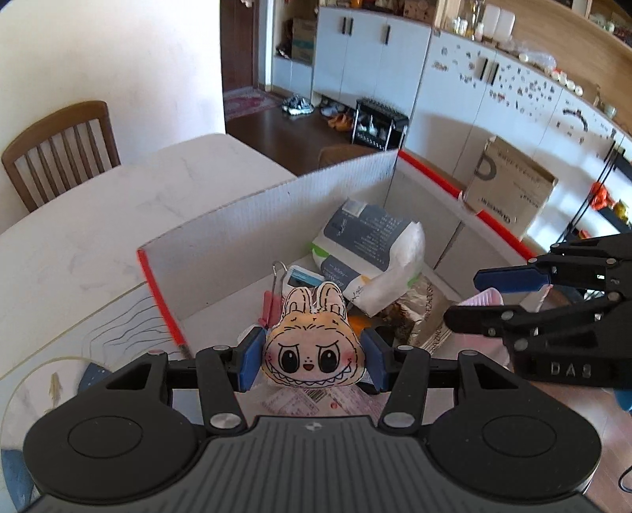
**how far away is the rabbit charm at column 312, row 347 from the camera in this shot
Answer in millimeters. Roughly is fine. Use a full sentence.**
Along the camera's viewing axis, the rabbit charm at column 312, row 347 is 132 mm out.

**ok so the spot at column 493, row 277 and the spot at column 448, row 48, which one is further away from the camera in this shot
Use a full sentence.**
Looking at the spot at column 493, row 277 and the spot at column 448, row 48, the one further back is the spot at column 448, row 48.

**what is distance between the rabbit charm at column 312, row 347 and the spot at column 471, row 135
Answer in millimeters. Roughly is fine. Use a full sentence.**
The direct distance between the rabbit charm at column 312, row 347 and the spot at column 471, row 135 works out to 1815 mm.

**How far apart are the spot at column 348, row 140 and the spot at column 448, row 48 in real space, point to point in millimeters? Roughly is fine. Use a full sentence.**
Taking depth into account, the spot at column 348, row 140 and the spot at column 448, row 48 are 1045 mm apart.

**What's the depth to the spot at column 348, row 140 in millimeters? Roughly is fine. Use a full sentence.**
The distance between the lens and the spot at column 348, row 140 is 2094 mm.

